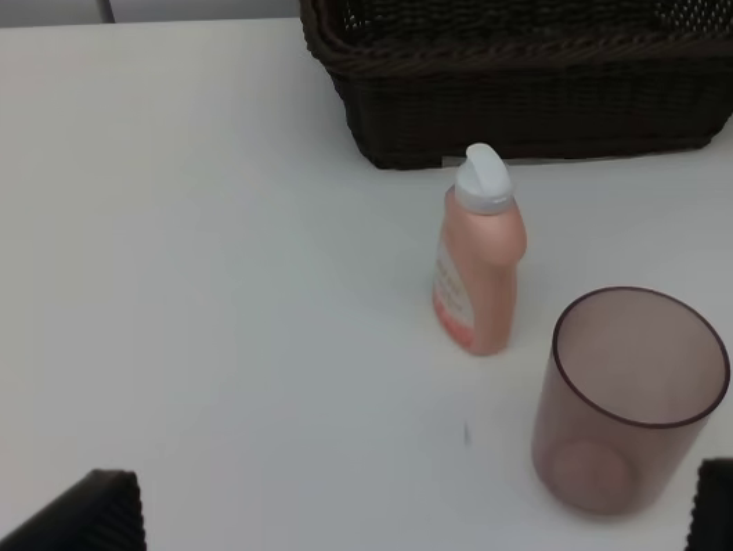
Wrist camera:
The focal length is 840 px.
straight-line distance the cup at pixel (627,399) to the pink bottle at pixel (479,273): 9.3 centimetres
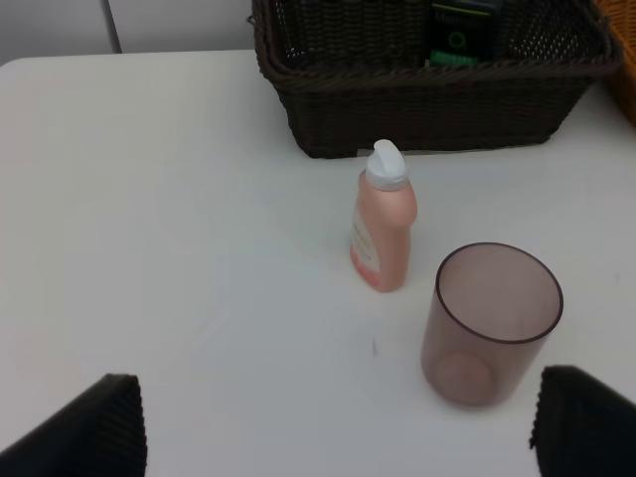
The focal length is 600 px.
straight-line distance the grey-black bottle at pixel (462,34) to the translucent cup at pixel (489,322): 26.3 centimetres
